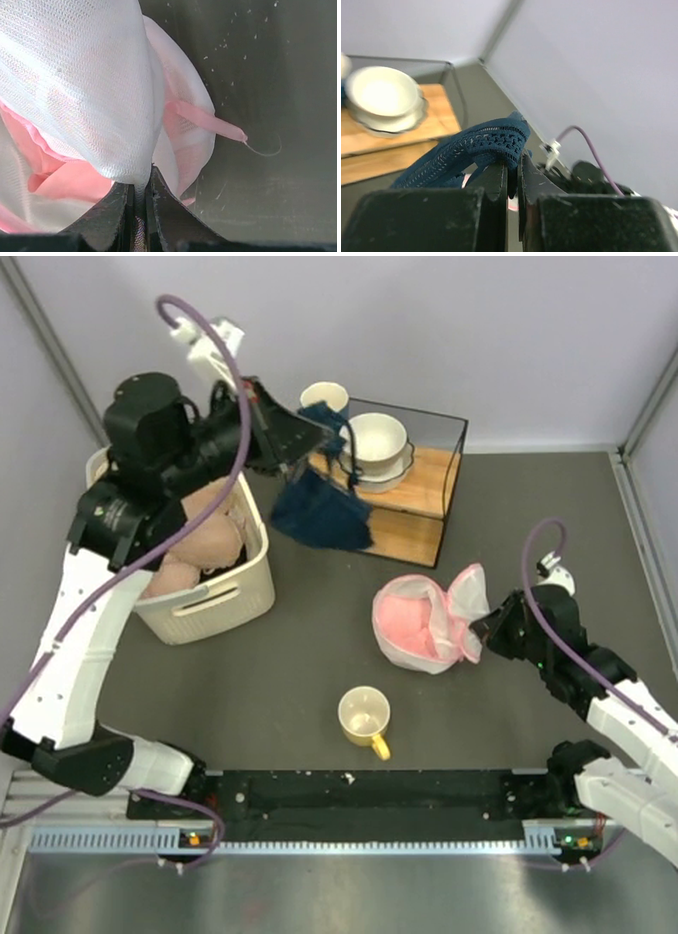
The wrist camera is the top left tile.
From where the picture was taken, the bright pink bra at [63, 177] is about 23.5 centimeters away.
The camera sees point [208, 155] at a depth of 23.0 centimeters.
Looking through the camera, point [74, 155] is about 13.7 centimeters away.
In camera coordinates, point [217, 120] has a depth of 23.2 centimeters.
